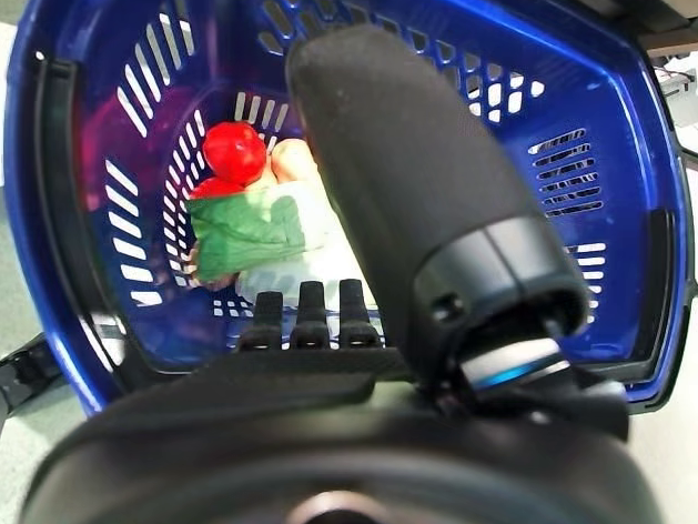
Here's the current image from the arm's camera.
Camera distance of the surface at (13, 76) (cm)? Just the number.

14.6

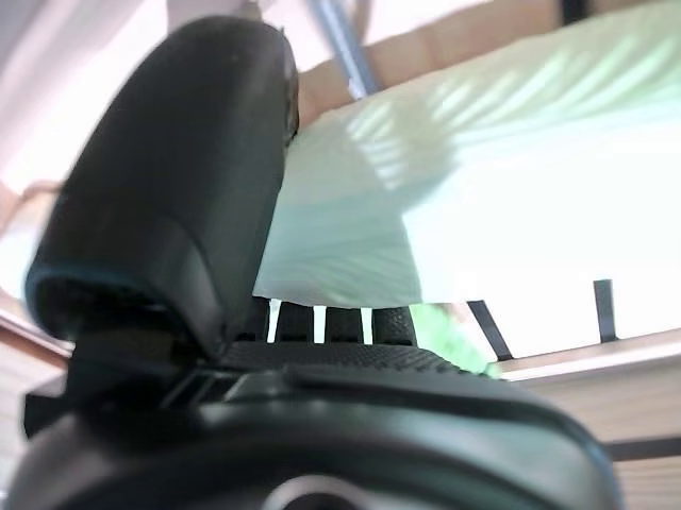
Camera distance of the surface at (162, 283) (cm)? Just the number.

5.1

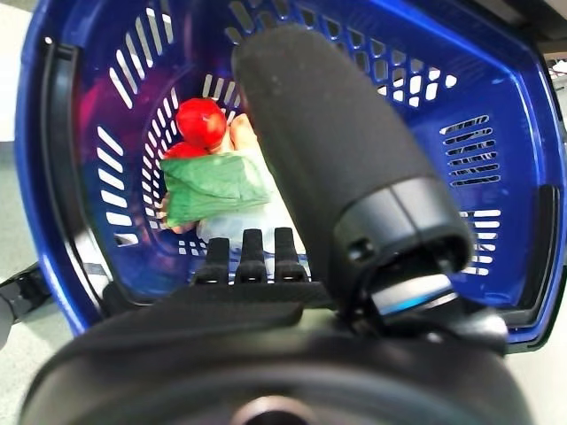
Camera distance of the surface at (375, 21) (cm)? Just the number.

25.3

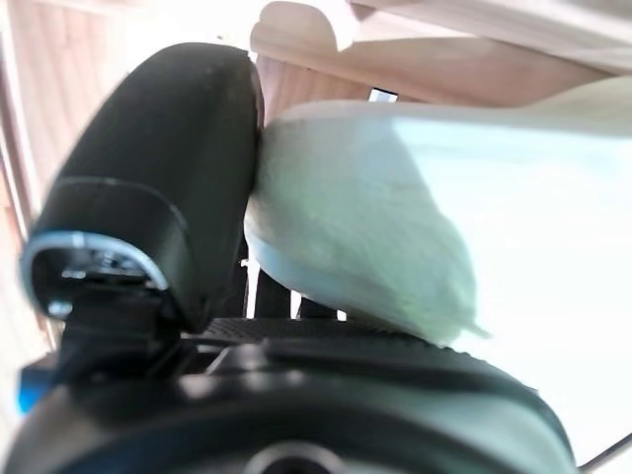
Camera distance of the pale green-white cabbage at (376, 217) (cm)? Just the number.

8.3

